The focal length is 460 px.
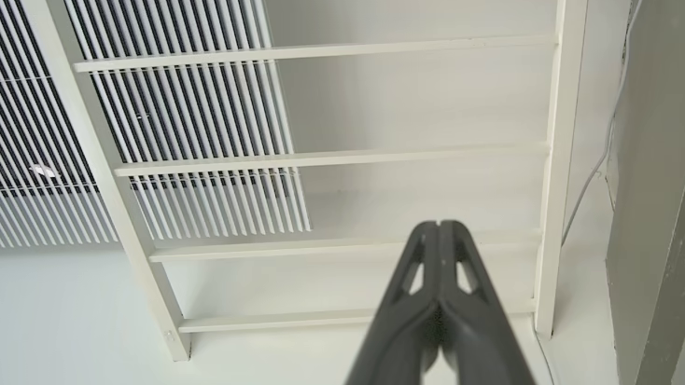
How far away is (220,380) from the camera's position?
109.3 cm

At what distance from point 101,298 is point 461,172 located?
3.021 feet

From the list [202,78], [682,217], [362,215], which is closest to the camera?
[682,217]

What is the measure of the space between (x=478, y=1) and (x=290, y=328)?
0.826 metres

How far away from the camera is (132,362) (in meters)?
1.147

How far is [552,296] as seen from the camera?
93.1 cm

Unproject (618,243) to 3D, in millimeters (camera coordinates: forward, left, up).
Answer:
(922, -608, -114)

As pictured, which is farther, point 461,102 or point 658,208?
point 461,102

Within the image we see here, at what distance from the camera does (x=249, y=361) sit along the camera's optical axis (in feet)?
3.583

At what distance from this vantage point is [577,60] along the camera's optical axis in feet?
2.302

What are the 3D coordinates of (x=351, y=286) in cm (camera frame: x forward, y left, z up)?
(109.5, -2.6, -22.2)

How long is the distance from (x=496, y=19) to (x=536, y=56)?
0.118m

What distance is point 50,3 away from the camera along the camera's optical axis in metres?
0.811

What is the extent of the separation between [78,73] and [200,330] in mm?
576

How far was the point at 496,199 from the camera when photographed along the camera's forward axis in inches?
42.92

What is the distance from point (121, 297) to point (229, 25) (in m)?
0.736

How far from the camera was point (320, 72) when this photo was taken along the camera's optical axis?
104.0cm

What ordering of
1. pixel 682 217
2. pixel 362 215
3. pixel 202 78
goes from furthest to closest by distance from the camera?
pixel 362 215 → pixel 202 78 → pixel 682 217

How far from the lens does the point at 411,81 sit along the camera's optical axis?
101.7cm

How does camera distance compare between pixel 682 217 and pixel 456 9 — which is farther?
pixel 456 9

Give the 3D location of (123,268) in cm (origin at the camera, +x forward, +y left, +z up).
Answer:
(121.7, 52.3, -18.7)

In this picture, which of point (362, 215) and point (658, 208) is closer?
point (658, 208)

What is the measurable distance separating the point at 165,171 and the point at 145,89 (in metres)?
0.155
